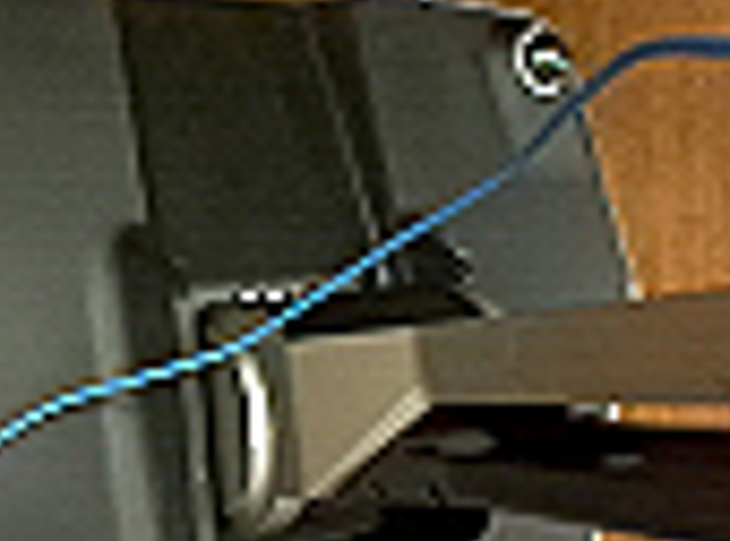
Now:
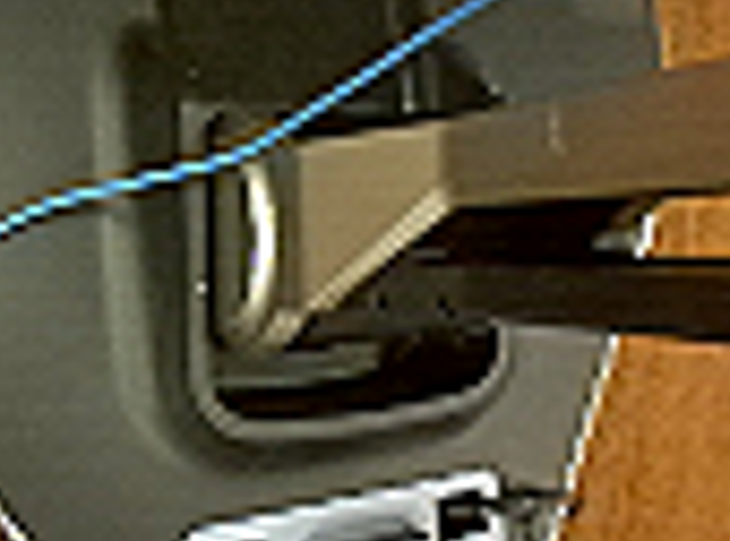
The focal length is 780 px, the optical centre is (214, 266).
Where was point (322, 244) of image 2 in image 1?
[316, 438]
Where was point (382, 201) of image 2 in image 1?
[367, 399]
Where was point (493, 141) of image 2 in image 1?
[462, 349]
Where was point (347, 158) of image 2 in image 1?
[332, 357]
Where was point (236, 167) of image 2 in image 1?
[225, 363]
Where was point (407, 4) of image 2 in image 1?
[373, 175]
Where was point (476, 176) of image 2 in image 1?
[450, 378]
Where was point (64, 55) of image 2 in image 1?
[62, 260]
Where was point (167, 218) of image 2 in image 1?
[168, 410]
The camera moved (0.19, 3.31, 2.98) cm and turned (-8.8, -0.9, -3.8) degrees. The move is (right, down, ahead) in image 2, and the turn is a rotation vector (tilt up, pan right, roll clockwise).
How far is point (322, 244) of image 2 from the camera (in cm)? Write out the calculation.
Match in image 1: (316, 438)
Lens distortion: small
Corrected for the turn = (316, 438) rotated by (8.8, 0.9, 3.8) degrees = (319, 322)
Disparity in y = 322 - 244 = 78 px
Pixels from centre = 322 - 266 = 56 px
Depth = (focal length · move down - pixels from centre · move ahead) / disparity = (780 · 3.31 - 56 · 2.98) / 78 = (2581.8 - 166.88) / 78 = 2414.92 / 78 = 31.0 cm
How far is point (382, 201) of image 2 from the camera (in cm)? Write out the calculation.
Match in image 1: (367, 399)
Lens distortion: small
Corrected for the turn = (367, 399) rotated by (8.8, 0.9, 3.8) degrees = (372, 288)
Disparity in y = 288 - 201 = 87 px
Pixels from centre = 288 - 266 = 22 px
Depth = (focal length · move down - pixels from centre · move ahead) / disparity = (780 · 3.31 - 22 · 2.98) / 87 = (2581.8 - 65.56) / 87 = 2516.24 / 87 = 28.9 cm
